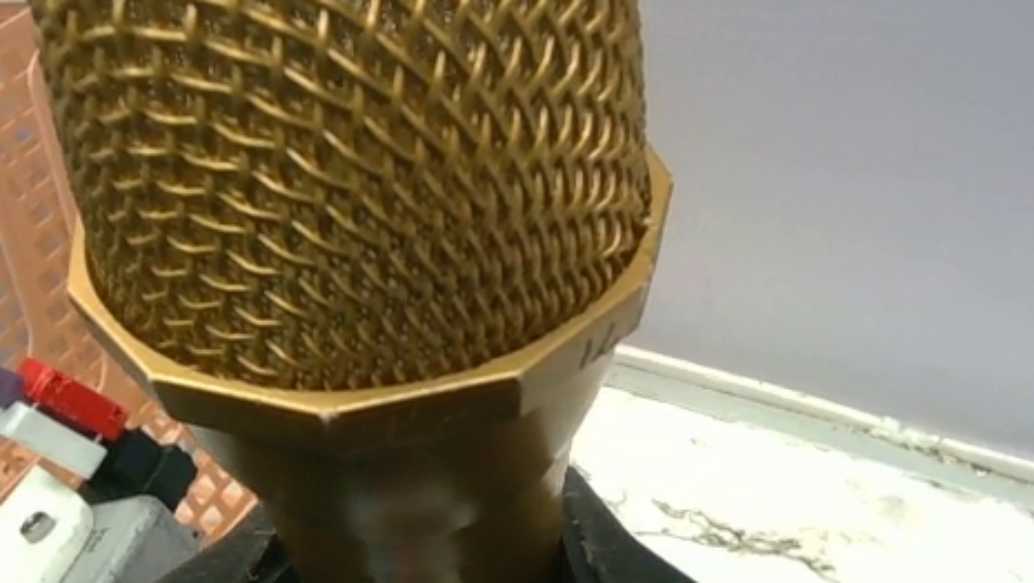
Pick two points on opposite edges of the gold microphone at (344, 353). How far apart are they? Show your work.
Real span: about 4.4 cm
Opposite edges: (146, 381), (639, 312)
Span in pixels = sqrt((639 - 146)^2 + (381 - 312)^2) = 498 px
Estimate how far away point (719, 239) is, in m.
0.489
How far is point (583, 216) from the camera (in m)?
0.073
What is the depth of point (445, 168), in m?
0.065
